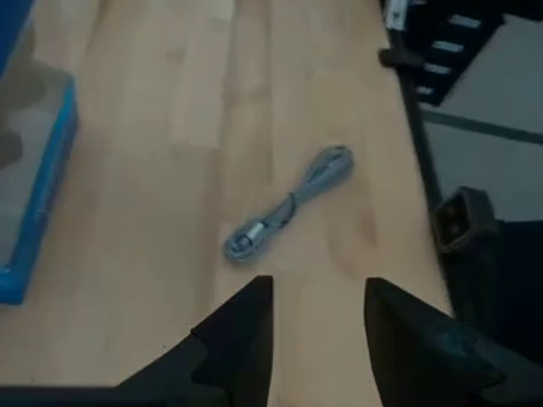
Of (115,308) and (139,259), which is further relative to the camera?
(139,259)

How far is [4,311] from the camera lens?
0.30 metres

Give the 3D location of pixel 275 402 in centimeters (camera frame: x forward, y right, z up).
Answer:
(31.1, 0.3, -13.7)

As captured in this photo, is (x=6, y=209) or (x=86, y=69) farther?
(x=86, y=69)

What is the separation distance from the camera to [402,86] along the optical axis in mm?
538

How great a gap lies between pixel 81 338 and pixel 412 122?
39.0 centimetres

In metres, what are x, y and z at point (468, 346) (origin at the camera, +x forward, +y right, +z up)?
(0.069, 0.030, -0.022)

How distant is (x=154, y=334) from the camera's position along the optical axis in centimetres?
31.7

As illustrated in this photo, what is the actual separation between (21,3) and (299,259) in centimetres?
25.1

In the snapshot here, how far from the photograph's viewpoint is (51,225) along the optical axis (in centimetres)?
34.1

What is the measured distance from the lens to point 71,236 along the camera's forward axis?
0.34 m

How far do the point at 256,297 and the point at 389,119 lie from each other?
0.44 meters

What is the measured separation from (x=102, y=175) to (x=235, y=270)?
0.437 ft

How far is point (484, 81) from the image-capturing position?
2.13 m

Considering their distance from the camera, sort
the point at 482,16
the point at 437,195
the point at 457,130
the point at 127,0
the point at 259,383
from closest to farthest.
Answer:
the point at 259,383 < the point at 437,195 < the point at 127,0 < the point at 482,16 < the point at 457,130

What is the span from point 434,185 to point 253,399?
1.372ft

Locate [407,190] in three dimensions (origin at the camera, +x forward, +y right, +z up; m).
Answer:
(0.447, 0.134, 0.013)

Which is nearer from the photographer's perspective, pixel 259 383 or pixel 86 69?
pixel 259 383

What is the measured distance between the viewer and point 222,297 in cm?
34.5

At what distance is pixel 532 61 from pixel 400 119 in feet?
7.53

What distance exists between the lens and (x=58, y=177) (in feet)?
1.15

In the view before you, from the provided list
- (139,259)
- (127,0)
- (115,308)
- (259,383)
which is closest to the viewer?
(259,383)

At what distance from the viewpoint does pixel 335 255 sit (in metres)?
0.39
